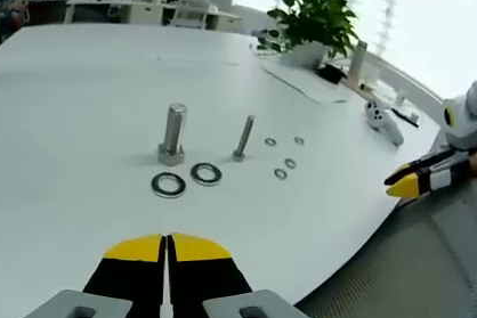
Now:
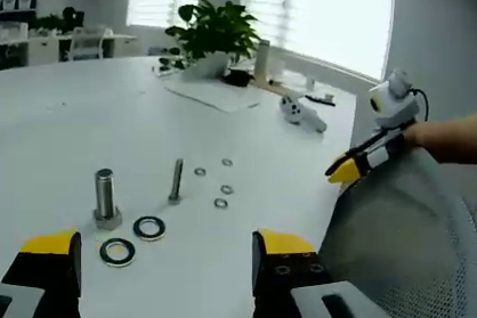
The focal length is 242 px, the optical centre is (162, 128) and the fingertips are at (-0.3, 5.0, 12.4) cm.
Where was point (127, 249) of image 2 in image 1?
[178, 184]
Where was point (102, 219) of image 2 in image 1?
[165, 152]
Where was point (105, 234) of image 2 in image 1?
[164, 167]
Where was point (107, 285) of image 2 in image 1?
[151, 209]
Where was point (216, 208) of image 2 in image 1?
[275, 176]
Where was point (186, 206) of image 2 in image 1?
[247, 166]
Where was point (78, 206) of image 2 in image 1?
[146, 140]
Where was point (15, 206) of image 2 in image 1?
[87, 130]
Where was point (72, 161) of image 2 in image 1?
[150, 108]
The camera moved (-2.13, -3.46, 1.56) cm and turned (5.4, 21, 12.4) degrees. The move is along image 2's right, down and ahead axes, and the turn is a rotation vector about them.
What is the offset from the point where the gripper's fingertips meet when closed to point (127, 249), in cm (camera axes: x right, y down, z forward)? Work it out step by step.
Same point in image 1: (178, 184)
Lens distortion: too large to triangulate
Estimated depth ≈ 22.3 cm
Right of the camera ≈ -3.6 cm
Down from the camera ≈ 12.4 cm
Offset = (right, down, depth) − fingertips = (-3.6, 12.4, 22.3) − (-0.3, 5.0, 12.4) = (-3.3, 7.4, 9.9) cm
Between the fingers? no
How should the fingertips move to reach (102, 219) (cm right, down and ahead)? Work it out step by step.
Same point in image 1: (165, 152)
Lens distortion: too large to triangulate
Estimated depth ≈ 24.2 cm
Right of the camera ≈ -6.5 cm
Down from the camera ≈ 9.8 cm
Offset = (right, down, depth) − fingertips = (-6.5, 9.8, 24.2) − (-0.3, 5.0, 12.4) = (-6.2, 4.8, 11.8) cm
Between the fingers? no
